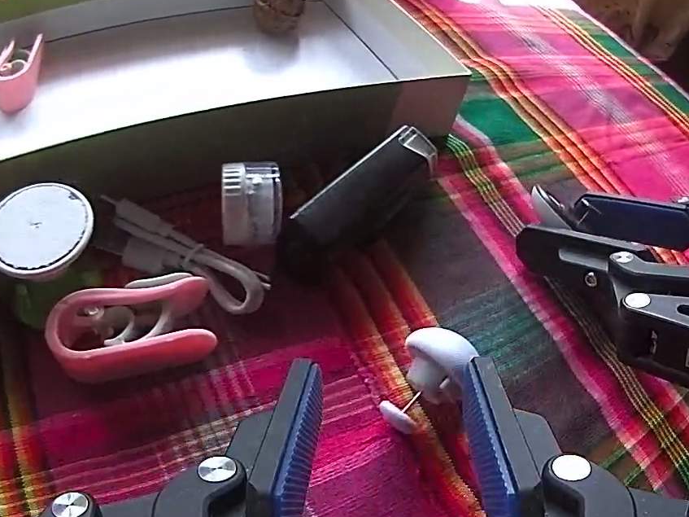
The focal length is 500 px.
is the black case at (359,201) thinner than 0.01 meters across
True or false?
false
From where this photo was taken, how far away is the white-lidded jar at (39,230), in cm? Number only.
11.3
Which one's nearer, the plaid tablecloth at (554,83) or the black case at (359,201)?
black case
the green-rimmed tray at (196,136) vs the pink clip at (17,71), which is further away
pink clip
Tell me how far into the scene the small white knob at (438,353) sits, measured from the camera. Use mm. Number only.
130
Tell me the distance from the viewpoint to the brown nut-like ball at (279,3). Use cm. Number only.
23.8
